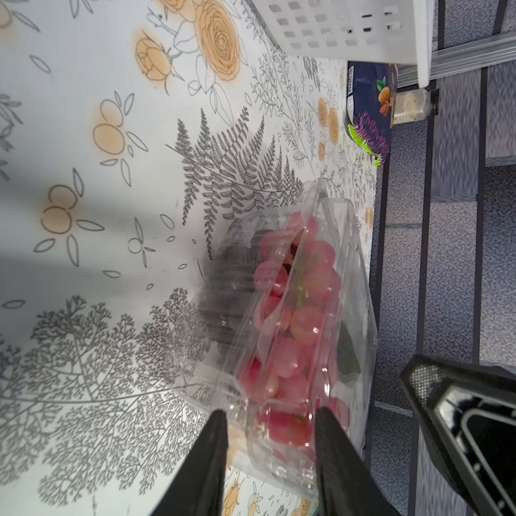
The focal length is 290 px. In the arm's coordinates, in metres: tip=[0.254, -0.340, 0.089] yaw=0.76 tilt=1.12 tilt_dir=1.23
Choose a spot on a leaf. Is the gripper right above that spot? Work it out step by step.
Leaf: pixel (20, 16)
Going straight down, the gripper lands at: (128, 375)
Error right in the picture ≈ -0.035 m
Error up in the picture ≈ 0.121 m
Picture right, in the arm's axes = (cos(yaw), sin(yaw)) = (cos(0.76), sin(0.76)) = (0.725, 0.689)
Picture up, in the arm's axes = (-sin(yaw), cos(yaw)) = (-0.689, 0.725)
Move = error right * picture right + error up * picture up = -0.035 * (0.725, 0.689) + 0.121 * (-0.689, 0.725) = (-0.109, 0.064) m
Goal = tip + move = (0.254, -0.340) + (-0.109, 0.064) = (0.145, -0.276) m
Distance to move = sqrt((-0.109)^2 + 0.064^2) = 0.126 m
Lined up (within 0.02 m)? 0.126 >= 0.02, so no
